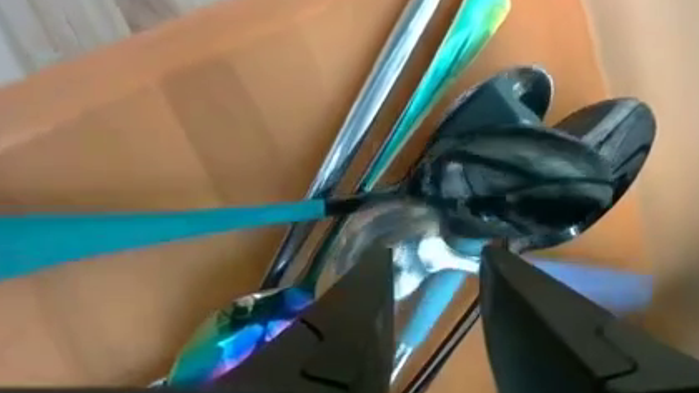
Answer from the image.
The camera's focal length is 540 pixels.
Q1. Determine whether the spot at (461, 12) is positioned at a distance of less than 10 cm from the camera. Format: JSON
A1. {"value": false}

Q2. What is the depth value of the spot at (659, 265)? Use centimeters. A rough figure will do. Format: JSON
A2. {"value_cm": 24}

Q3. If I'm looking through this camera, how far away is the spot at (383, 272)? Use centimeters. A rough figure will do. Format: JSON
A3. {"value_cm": 10}

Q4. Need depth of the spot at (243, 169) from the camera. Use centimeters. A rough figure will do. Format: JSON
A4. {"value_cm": 17}

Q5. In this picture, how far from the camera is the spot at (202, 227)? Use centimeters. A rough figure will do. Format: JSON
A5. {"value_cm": 16}

